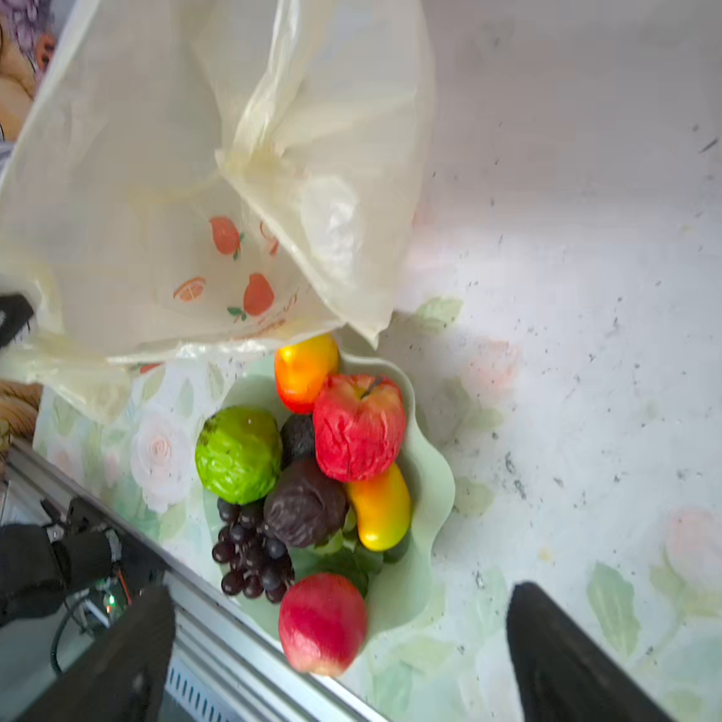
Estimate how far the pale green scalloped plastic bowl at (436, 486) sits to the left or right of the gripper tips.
Estimate: 7.0 centimeters right.

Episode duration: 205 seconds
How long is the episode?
205 seconds

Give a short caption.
Bowl of fruit beside a bag

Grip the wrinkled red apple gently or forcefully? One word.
Gently

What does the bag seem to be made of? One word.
Plastic

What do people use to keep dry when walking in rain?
An umbrella

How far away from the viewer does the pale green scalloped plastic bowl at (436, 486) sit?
29.9 centimeters or so.

